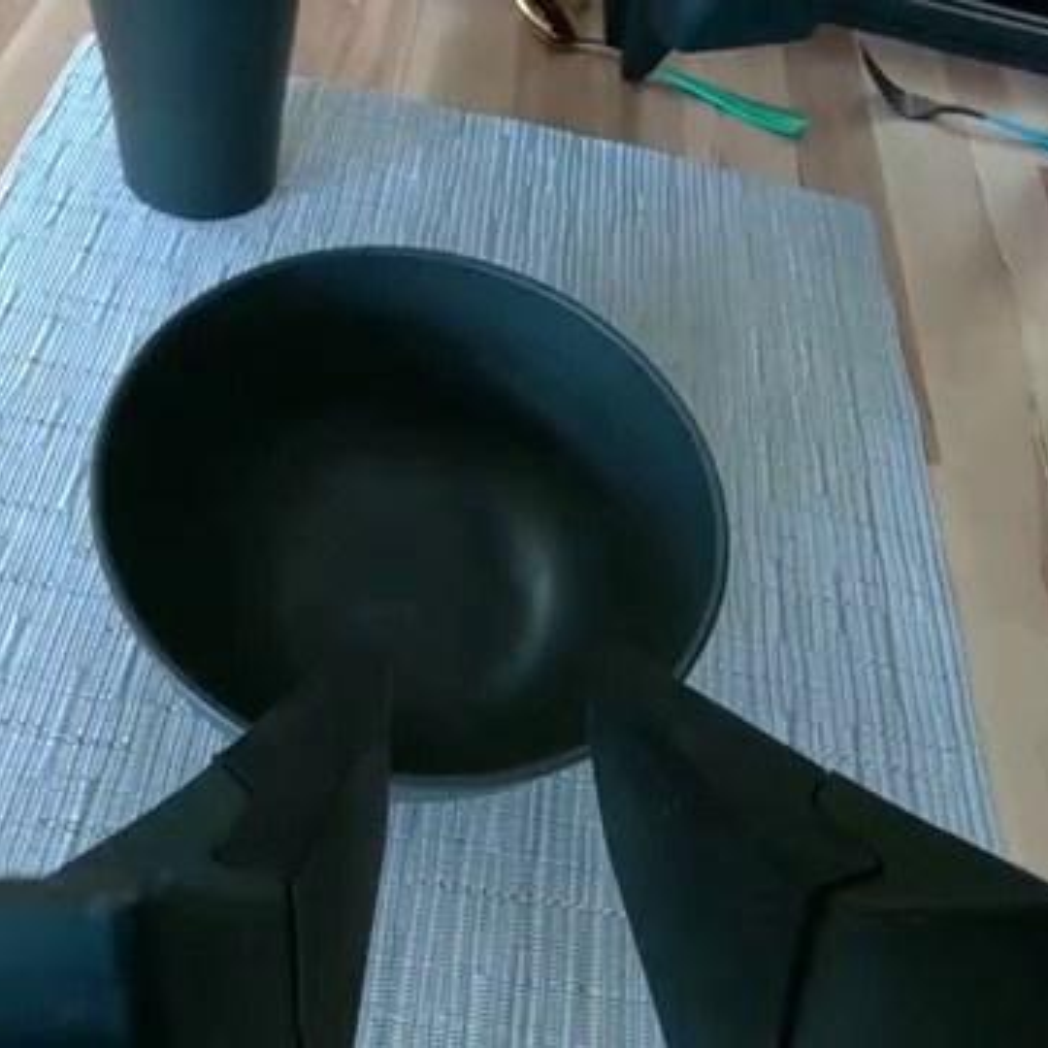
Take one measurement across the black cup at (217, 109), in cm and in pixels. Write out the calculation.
Real span ≈ 5.8 cm
Edge pixels: (114, 109), (280, 109)
Span in pixels = 280 - 114 = 166 px
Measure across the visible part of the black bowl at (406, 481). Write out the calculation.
Real span ≈ 15.3 cm
Edge pixels: (110, 407), (714, 618)
Span in pixels = √((714 - 110)² + (618 - 407)²) = 640 px
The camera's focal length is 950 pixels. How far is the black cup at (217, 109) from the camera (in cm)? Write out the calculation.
Depth = focal length × real span / span in pixels = 950 × 5.8 / 166 = 33.2 cm
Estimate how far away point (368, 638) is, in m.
0.28
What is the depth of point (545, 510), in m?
0.29
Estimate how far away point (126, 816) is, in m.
0.25
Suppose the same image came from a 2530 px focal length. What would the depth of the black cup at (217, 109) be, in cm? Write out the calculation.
Depth = focal length × real span / span in pixels = 2530 × 5.8 / 166 = 88.4 cm
